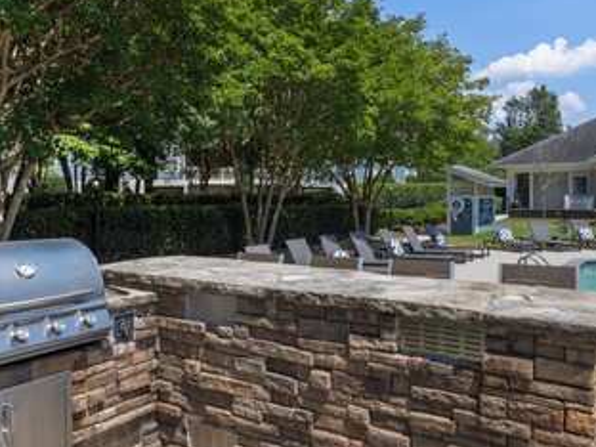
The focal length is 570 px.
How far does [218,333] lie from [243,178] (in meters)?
12.8

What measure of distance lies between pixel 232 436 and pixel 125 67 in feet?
24.0

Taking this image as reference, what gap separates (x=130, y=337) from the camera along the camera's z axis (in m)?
3.83

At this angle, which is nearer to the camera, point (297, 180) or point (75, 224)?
point (75, 224)

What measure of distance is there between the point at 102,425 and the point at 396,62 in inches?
585

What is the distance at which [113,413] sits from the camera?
3687 millimetres

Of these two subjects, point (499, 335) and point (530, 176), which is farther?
point (530, 176)

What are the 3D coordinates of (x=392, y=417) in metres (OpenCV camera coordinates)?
(0.51, 1.03, 3.01)

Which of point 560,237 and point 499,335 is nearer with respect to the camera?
point 499,335

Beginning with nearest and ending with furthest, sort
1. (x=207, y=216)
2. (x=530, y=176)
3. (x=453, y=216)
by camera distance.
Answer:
(x=207, y=216) < (x=453, y=216) < (x=530, y=176)

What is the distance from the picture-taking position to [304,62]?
12.4m

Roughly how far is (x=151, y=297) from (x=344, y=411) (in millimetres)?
1563

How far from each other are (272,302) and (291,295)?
0.56ft

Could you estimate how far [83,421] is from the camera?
3501 mm

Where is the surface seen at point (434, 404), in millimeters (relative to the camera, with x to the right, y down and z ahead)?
(699, 918, 2874)

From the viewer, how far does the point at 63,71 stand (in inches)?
383

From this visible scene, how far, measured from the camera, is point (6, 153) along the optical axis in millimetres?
9180

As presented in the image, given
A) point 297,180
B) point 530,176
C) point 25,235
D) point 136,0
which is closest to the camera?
point 136,0

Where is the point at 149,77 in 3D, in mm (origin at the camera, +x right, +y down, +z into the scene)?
(-2440, -2427, 9464)

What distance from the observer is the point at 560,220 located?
2920 cm

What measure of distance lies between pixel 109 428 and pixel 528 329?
8.63ft

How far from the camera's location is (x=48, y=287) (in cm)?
320

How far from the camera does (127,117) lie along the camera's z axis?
10232 mm
